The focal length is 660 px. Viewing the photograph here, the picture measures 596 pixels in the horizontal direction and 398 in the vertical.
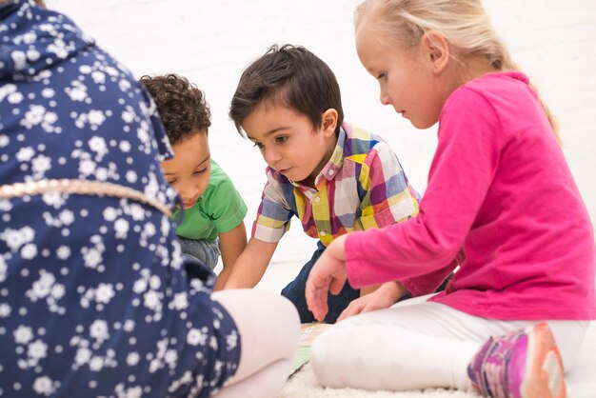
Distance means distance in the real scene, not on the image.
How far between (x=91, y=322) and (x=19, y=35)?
291 millimetres

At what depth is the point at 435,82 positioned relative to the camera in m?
0.97

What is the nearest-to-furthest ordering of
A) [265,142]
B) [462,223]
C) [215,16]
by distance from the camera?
[462,223], [265,142], [215,16]

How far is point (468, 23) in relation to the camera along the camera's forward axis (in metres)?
0.97

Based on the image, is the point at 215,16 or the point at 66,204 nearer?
the point at 66,204

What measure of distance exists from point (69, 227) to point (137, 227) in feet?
0.22

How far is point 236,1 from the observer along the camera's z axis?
2.89m

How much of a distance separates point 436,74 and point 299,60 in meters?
0.50

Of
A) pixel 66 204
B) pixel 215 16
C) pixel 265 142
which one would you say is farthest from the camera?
pixel 215 16

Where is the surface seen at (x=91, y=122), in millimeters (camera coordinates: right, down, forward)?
(-204, -76, 657)

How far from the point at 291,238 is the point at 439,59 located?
2.03m

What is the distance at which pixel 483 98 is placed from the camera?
854mm

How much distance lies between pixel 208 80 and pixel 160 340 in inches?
93.1

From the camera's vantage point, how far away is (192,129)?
1.36 metres

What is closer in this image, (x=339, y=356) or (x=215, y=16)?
(x=339, y=356)

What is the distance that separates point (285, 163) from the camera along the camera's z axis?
135 centimetres

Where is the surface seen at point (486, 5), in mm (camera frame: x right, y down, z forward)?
(796, -816, 2793)

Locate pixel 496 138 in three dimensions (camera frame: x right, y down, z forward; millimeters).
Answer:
(255, -78, 853)

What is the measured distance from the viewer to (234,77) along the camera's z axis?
2.91 m

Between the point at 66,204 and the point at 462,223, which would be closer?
the point at 66,204

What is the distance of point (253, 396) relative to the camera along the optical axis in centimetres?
82

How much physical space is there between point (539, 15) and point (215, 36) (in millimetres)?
1385

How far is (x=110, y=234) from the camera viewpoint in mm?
640
